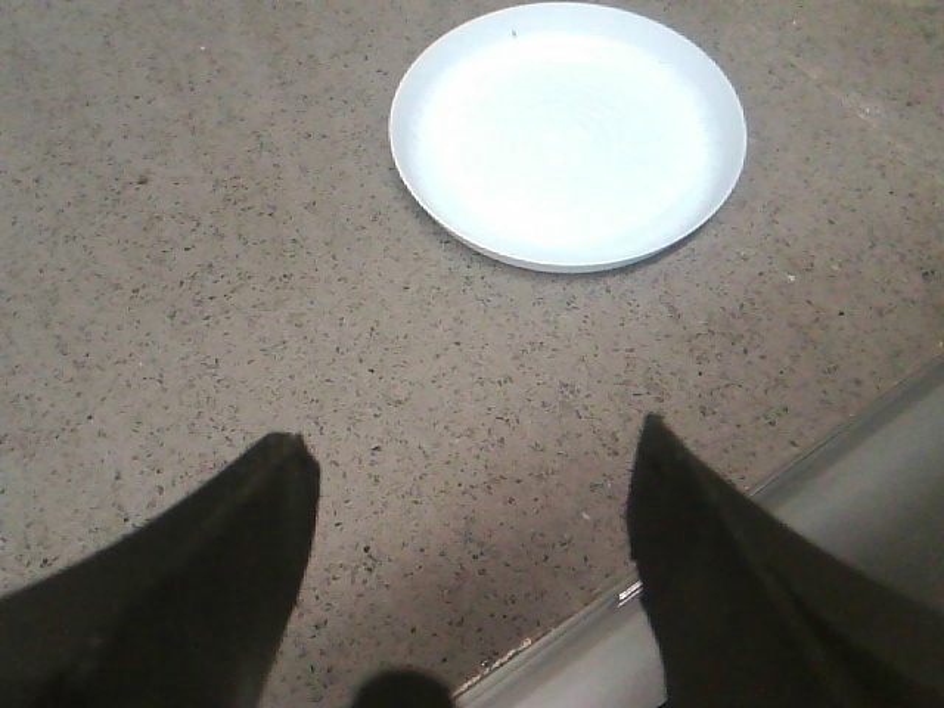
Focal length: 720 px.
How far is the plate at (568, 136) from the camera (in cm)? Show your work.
Physical size ≈ 18.2 cm
Opposite edges: (390, 137), (745, 137)
Size in the image = 745 - 390 = 355 px
Depth = focal length · physical size / size in the image = 720 · 18.2 / 355 = 36.9 cm
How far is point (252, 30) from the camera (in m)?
0.445
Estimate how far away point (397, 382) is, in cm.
32.5
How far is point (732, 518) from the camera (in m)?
0.089
